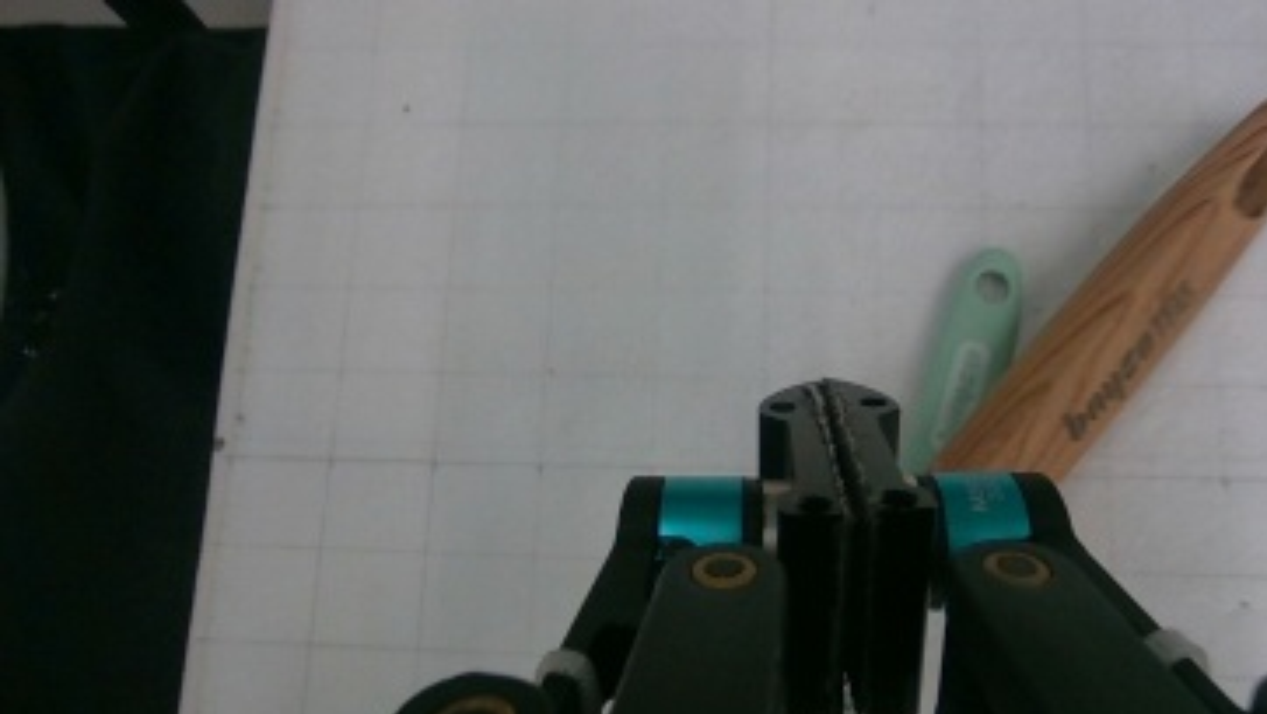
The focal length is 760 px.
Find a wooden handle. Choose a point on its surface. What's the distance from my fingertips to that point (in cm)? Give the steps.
Where the fingertips would meet: at (802, 462), depth ≈ 11.2 cm
Wooden handle: at (1090, 358), depth ≈ 13.9 cm
Forward = object depth − fingertip depth = 13.9 − 11.2 = 2.7 cm
Right of the fingertips ≈ 5.5 cm
Down from the fingertips ≈ -1.7 cm
Distance = √(forward² + right² + down²) = √(2.7² + 5.5² + (-1.7)²) = 6.4 cm
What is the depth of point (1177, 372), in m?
0.16
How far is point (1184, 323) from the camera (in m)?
0.14
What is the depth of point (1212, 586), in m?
0.15
